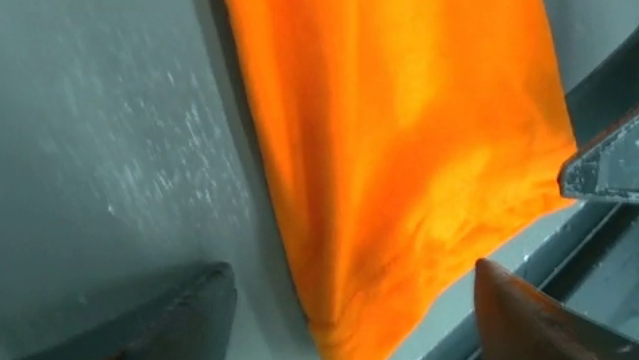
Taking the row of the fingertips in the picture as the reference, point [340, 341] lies below it.
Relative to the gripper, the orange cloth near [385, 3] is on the right.
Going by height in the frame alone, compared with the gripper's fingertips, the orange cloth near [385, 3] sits higher.
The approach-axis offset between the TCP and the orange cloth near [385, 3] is 7.5cm.
